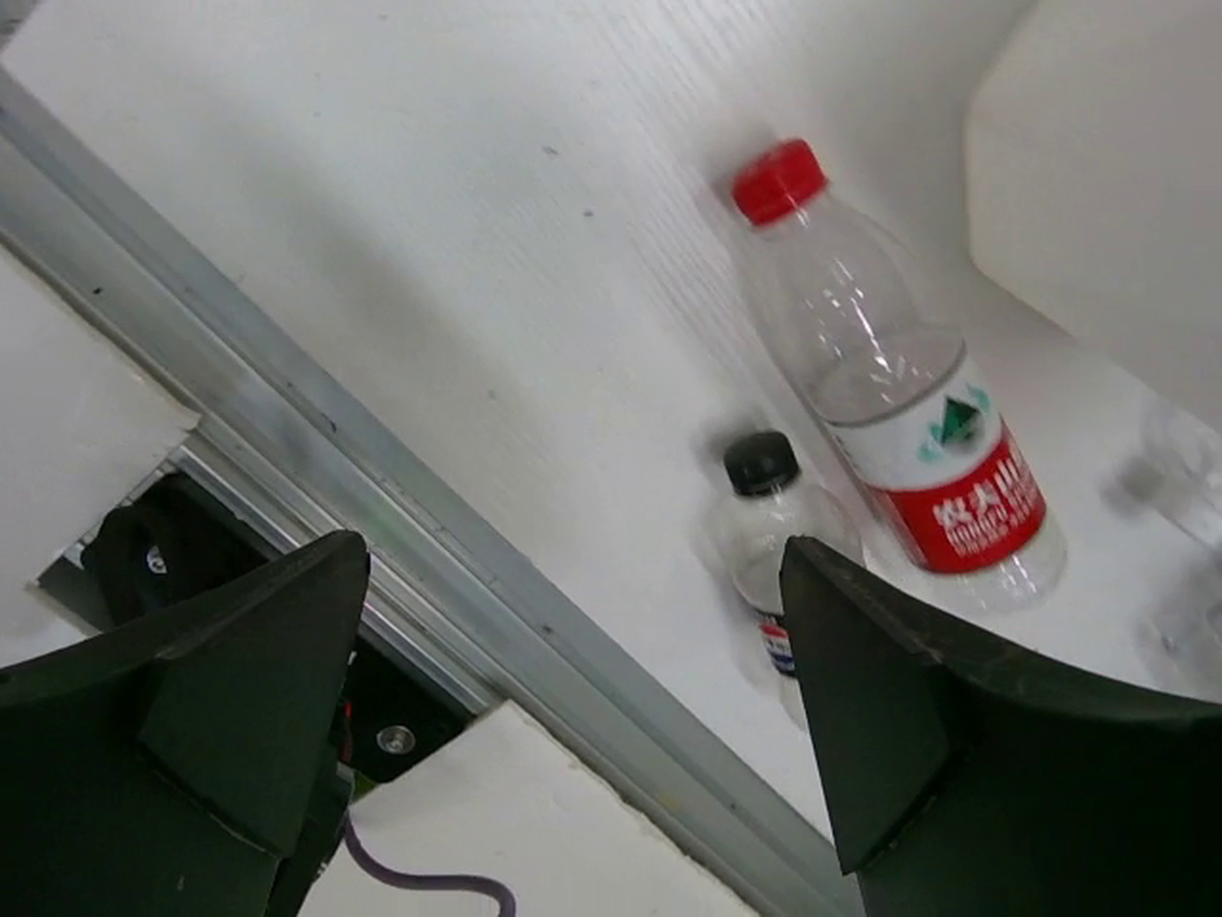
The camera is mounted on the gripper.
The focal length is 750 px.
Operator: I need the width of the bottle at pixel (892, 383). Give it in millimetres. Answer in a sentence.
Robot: The breadth of the bottle at pixel (892, 383) is about 61 mm.
